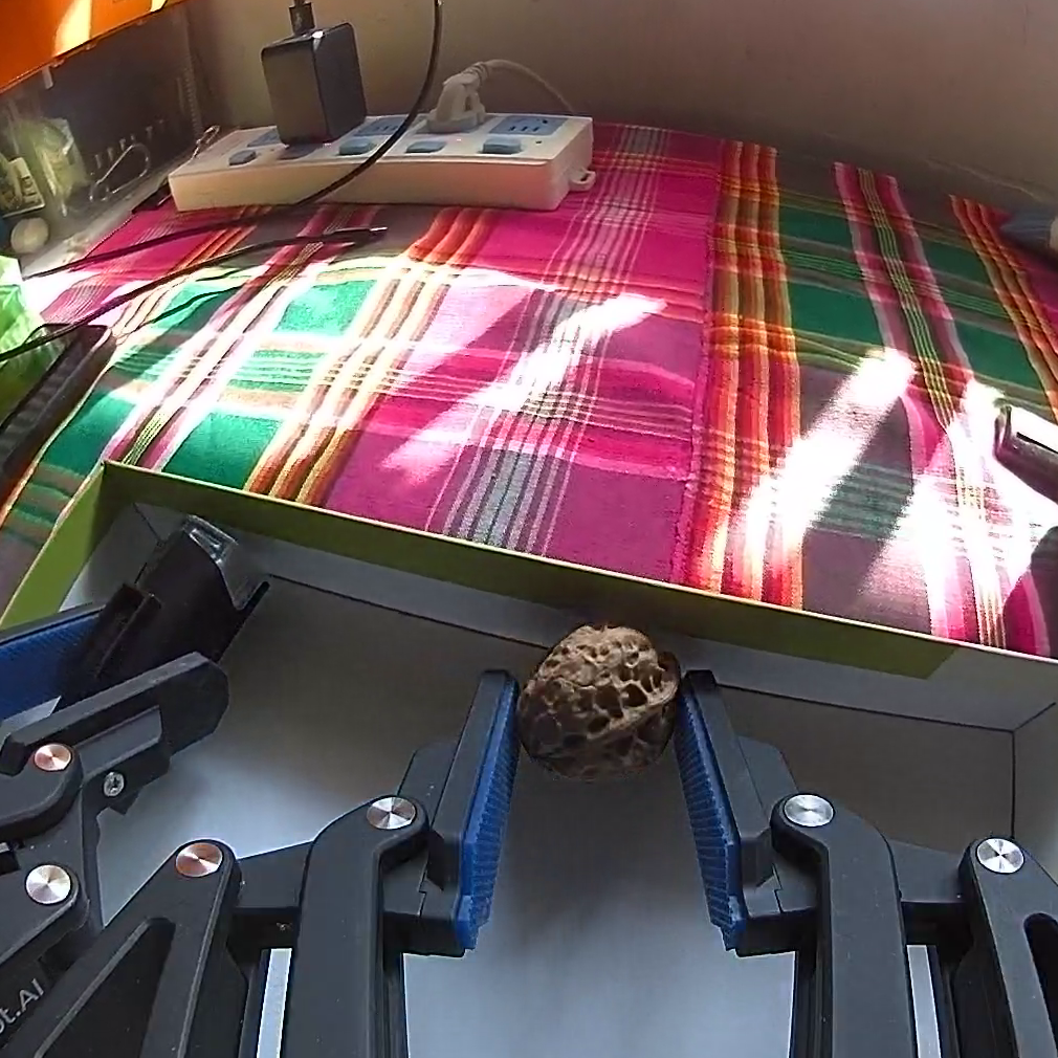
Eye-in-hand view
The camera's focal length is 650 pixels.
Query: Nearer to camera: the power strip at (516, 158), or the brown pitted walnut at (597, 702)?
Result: Looks like the brown pitted walnut.
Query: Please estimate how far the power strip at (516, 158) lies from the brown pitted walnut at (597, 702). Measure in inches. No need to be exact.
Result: 10 inches
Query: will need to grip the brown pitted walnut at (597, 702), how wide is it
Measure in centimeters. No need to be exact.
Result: About 3 centimeters across.
